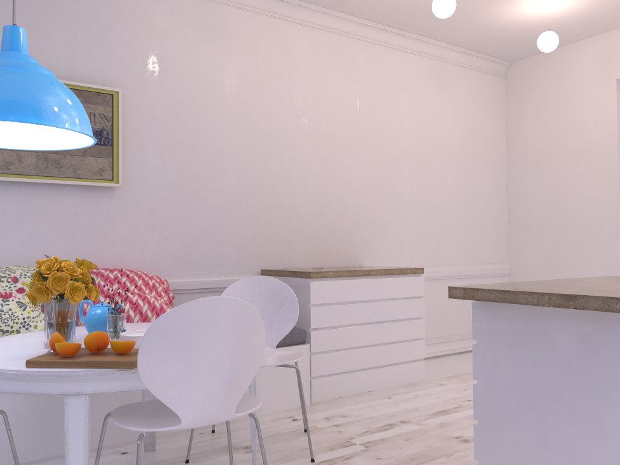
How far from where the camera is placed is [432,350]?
5.19 m

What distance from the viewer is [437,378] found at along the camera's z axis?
425 cm

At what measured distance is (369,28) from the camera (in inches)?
192

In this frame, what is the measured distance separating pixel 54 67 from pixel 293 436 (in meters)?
2.60

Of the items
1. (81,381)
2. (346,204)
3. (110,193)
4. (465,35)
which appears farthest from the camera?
(465,35)

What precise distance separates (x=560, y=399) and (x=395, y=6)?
357 cm

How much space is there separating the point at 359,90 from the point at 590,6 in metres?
1.97

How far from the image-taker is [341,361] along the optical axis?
377 cm

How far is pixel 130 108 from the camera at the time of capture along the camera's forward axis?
12.2 ft

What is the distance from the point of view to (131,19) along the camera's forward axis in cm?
375

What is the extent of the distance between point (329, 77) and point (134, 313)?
254 centimetres

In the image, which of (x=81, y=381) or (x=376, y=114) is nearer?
(x=81, y=381)

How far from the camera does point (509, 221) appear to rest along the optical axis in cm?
591

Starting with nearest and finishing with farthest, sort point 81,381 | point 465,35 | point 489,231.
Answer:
point 81,381
point 465,35
point 489,231

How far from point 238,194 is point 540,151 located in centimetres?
323

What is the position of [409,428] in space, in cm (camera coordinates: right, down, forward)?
(54, 108, 308)

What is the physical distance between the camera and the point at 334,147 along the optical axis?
466 centimetres

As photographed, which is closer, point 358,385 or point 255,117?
point 358,385

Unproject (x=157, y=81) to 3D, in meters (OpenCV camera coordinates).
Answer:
(-1.03, -1.02, 3.83)

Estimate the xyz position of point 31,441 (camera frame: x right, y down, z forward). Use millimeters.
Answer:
(-1314, 985, 2668)

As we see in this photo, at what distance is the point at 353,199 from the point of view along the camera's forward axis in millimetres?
4762

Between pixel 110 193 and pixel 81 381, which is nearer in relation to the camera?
pixel 81 381

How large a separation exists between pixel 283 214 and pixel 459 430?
2.07 metres
